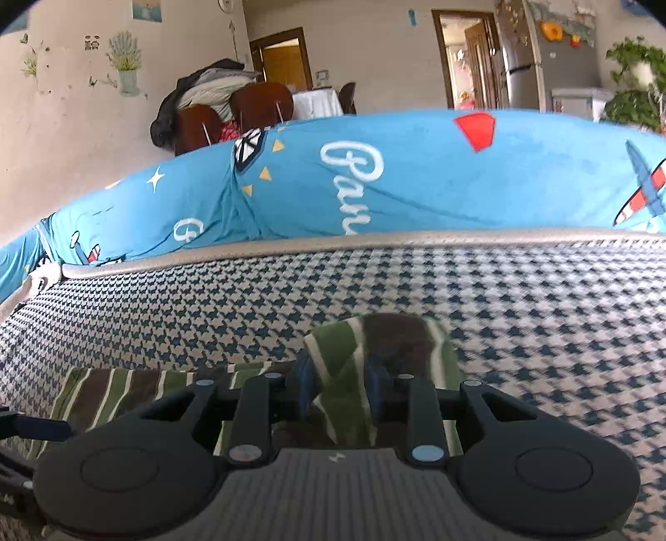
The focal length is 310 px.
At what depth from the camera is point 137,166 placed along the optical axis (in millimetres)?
1404

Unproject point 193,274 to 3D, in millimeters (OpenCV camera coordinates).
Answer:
(-204, -22, 415)

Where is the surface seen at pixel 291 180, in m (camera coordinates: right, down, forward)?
(-0.062, -0.155, 0.420)

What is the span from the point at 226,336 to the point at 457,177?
0.34m

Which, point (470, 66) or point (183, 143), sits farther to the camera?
point (470, 66)

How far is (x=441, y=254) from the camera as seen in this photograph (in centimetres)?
33.6

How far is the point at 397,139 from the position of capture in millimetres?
374

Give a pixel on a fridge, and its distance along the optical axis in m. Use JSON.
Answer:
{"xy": [537, 62], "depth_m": 1.305}

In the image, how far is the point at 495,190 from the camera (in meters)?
0.35

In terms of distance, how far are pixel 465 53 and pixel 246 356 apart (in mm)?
4791

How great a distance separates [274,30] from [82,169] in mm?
3607

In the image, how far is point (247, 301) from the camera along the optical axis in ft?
1.06

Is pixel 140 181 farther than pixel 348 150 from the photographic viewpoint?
Yes

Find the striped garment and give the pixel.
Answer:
(387, 337)

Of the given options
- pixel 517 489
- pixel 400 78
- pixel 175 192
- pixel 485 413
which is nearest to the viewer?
pixel 517 489

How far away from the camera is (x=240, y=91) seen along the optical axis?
1371 millimetres

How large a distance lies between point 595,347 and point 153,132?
2045mm

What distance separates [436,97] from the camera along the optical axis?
126.70 inches

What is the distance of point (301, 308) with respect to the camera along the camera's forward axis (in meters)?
0.29
